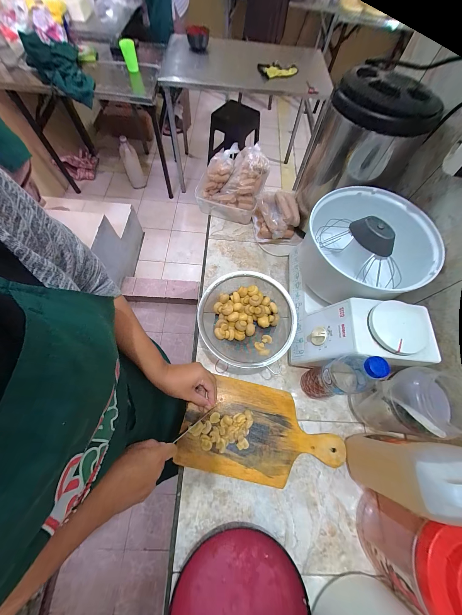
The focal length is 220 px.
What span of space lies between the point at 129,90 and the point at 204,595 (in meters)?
1.869

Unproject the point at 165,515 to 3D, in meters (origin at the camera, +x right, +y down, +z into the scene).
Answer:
(-0.311, 0.982, 1.037)

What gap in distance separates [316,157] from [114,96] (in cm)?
129.7

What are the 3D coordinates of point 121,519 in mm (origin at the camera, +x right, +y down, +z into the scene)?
(-513, 996, 1029)

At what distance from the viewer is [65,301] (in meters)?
0.199

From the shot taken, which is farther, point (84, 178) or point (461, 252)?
point (84, 178)

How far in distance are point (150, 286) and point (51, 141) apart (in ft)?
4.609

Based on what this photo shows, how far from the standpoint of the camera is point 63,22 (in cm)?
126.9

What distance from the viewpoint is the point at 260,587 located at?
382mm

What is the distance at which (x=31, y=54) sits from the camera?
1086 mm

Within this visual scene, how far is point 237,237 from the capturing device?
70.6 centimetres

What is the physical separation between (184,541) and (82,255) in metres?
0.532

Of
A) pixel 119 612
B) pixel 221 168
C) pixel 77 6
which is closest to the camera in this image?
pixel 221 168

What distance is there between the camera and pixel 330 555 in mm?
410

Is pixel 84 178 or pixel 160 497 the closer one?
pixel 160 497

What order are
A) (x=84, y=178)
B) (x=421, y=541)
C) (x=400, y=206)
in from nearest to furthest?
(x=421, y=541)
(x=400, y=206)
(x=84, y=178)

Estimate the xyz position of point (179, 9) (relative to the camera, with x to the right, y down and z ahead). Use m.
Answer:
(-0.302, -1.733, 1.277)

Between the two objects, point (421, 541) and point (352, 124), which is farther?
point (352, 124)

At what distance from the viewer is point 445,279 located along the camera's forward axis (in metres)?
0.436

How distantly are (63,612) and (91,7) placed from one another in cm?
327.3

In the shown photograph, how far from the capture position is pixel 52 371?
16.3 cm

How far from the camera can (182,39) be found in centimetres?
134.0

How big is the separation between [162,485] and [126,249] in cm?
132.7
